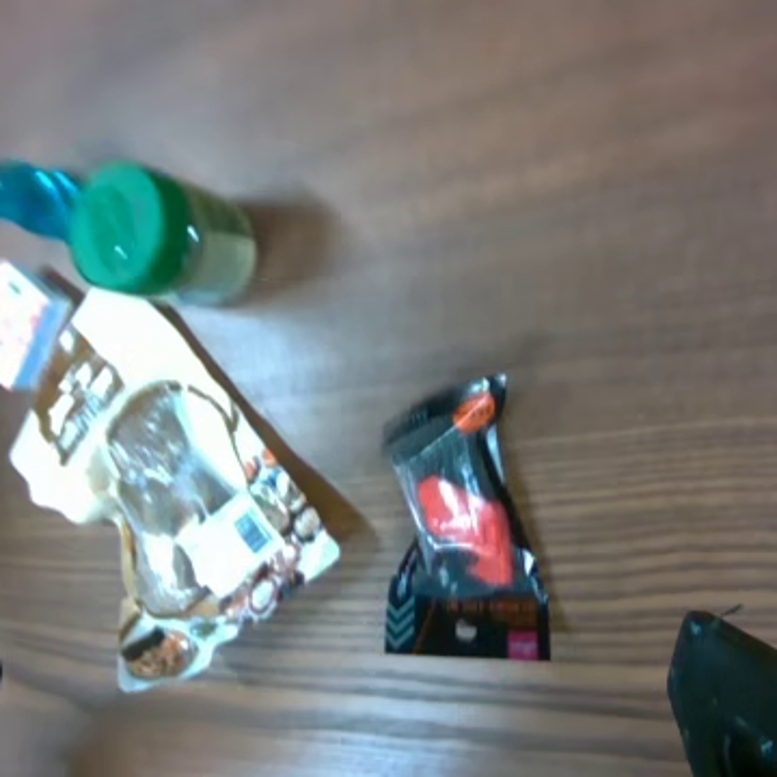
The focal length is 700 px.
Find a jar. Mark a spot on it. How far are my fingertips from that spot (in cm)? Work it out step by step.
Where the fingertips would meet: at (332, 643), depth: about 9.5 cm
Jar: at (160, 238), depth: about 33.2 cm
Ahead = object depth - fingertip depth = 33.2 - 9.5 = 23.7 cm
Right of the fingertips: about -8.2 cm
Down from the fingertips: about -10.5 cm
Distance = sqrt(ahead^2 + right^2 + down^2) = sqrt(23.7^2 + (-8.2)^2 + (-10.5)^2) = 27.2 cm
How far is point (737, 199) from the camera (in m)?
0.295
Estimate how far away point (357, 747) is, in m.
0.378
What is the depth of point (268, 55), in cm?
40.4
